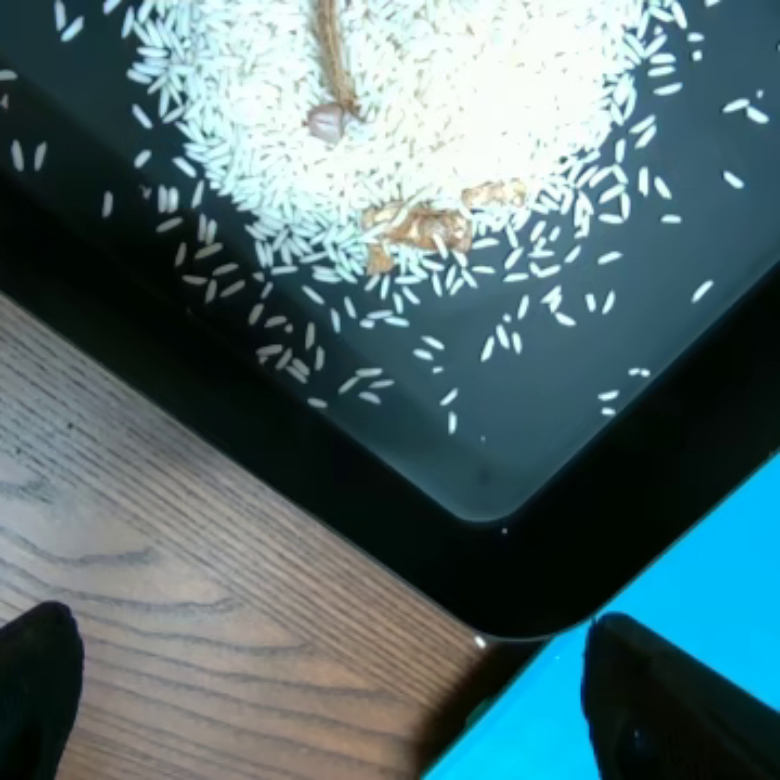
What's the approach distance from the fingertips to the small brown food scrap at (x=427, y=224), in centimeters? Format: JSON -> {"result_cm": 11.0}
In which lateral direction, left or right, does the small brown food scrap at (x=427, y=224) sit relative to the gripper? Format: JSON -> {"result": "right"}
